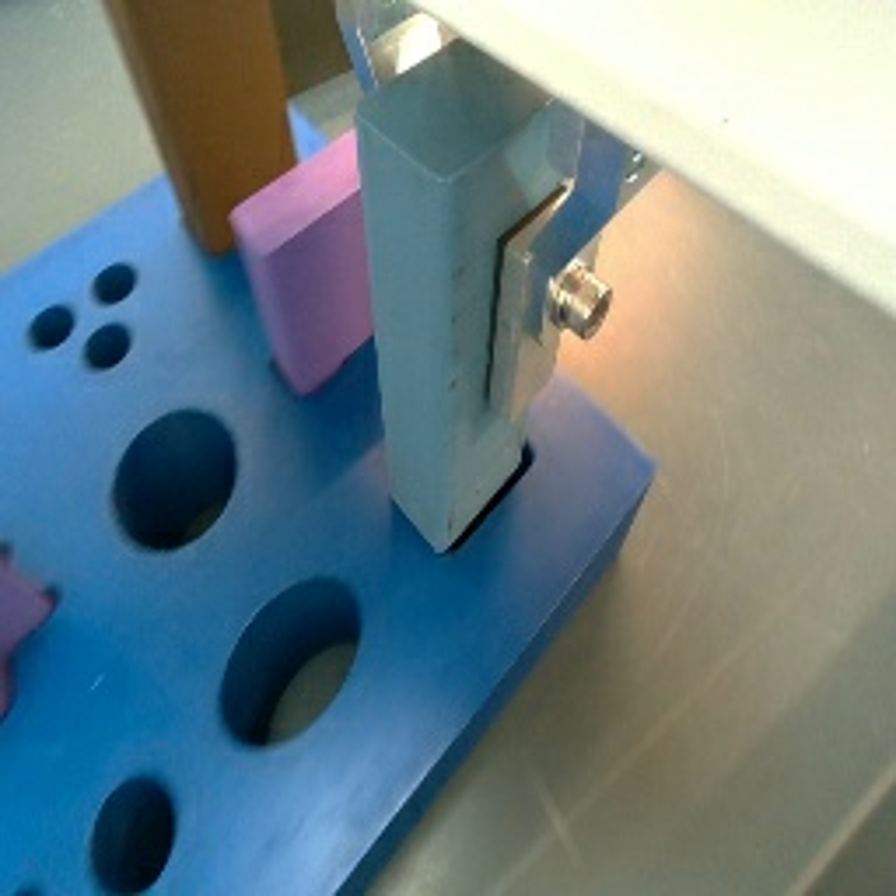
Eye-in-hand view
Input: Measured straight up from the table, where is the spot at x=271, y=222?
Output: approx. 10.1 centimetres
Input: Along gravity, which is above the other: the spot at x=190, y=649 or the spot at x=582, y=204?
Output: the spot at x=582, y=204
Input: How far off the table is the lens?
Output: approx. 21.4 centimetres
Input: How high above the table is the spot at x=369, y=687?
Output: approx. 5.0 centimetres
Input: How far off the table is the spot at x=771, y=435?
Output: approx. 0.0 centimetres
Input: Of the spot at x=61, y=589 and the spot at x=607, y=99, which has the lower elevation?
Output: the spot at x=61, y=589
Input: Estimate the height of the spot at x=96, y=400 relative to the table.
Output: approx. 5.0 centimetres
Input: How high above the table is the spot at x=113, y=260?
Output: approx. 5.0 centimetres
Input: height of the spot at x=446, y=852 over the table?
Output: approx. 0.0 centimetres
